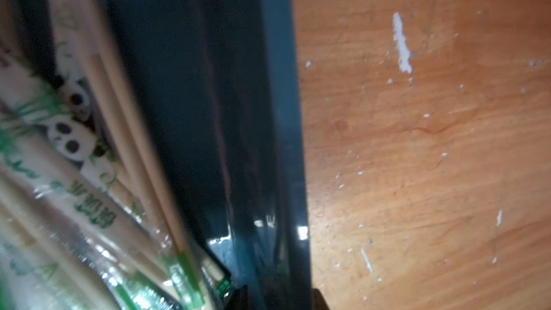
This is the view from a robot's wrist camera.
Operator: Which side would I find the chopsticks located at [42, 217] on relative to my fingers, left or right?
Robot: The chopsticks located at [42, 217]? left.
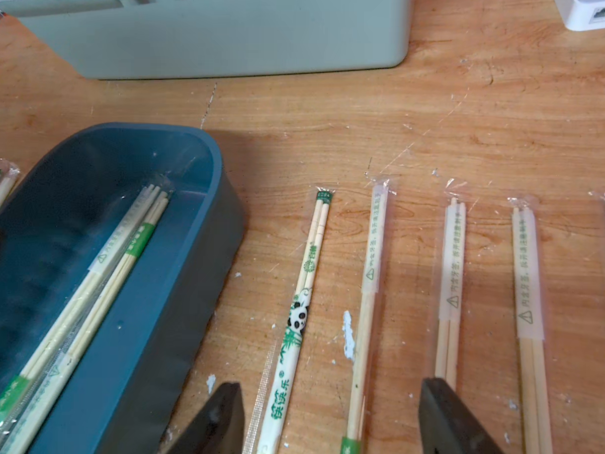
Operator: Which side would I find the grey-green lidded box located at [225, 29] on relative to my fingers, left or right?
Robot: The grey-green lidded box located at [225, 29]? left.
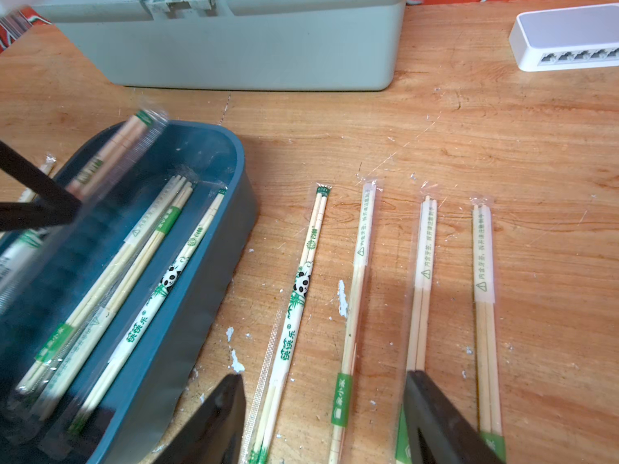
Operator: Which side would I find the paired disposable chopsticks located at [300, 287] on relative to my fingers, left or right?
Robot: The paired disposable chopsticks located at [300, 287]? left.
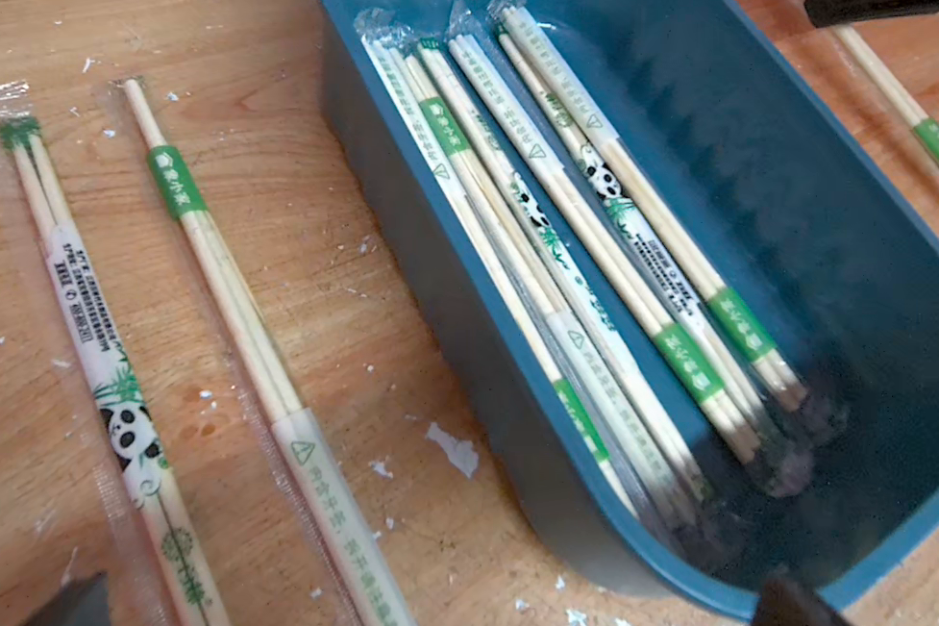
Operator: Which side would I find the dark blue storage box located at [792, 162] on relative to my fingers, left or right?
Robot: The dark blue storage box located at [792, 162]? right.
